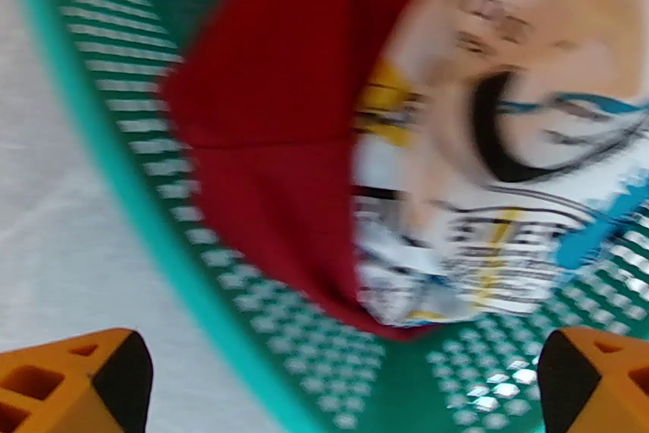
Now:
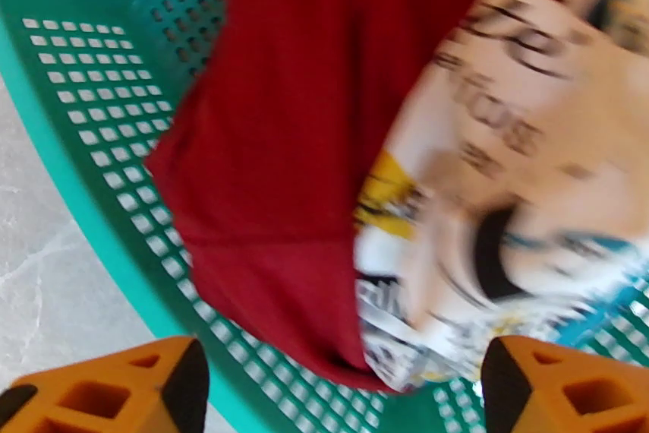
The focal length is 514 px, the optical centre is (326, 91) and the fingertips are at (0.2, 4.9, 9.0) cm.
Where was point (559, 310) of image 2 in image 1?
[557, 217]
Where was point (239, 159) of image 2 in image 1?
[247, 71]
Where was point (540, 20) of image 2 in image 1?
out of view
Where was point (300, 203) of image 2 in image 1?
[302, 109]
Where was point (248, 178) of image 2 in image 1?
[255, 88]
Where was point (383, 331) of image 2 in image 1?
[380, 256]
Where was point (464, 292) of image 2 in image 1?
[466, 172]
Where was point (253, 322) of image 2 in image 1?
[252, 241]
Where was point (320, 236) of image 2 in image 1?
[320, 139]
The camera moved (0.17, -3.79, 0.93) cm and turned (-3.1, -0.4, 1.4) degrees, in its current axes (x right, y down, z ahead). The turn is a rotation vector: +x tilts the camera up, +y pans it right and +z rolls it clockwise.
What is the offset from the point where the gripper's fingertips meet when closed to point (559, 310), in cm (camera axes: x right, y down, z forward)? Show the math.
Match in image 1: (557, 217)
Lens distortion: too large to triangulate
Depth ≈ 12.7 cm
Right of the camera ≈ 6.8 cm
Down from the camera ≈ 6.4 cm
From the fingertips = (right, down, depth) − fingertips = (6.8, 6.4, 12.7) − (0.2, 4.9, 9.0) = (6.6, 1.5, 3.7) cm
Between the fingers? no
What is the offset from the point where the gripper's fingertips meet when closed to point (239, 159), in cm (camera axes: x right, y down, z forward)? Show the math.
Match in image 1: (247, 71)
Lens distortion: small
Without the rotation = (247, 71) rotated by (3.1, 0.4, -1.4) degrees = (250, 45)
Parallax in y = 45 − 159 = -114 px
Pixels from centre = 45 − 91 = -46 px
Depth = (focal length × move down − pixels from centre × move ahead) / parallax = (514 × (-3.79) − (-46) × 0.93) / (-114) = (-1948.06 − (-42.78)) / (-114) = -1905.28 / (-114) = 16.7 cm
Right of the camera = (x − centre x) × depth / focal length = (239 − 326) × 16.7 / 514 = -2.8 cm
Down from the camera = (y − centre y) × depth / focal length = (159 − 91) × 16.7 / 514 = 2.2 cm
From the fingertips = (right, down, depth) − fingertips = (-2.8, 2.2, 16.7) − (0.2, 4.9, 9.0) = (-3.0, -2.7, 7.7) cm
Between the fingers? no
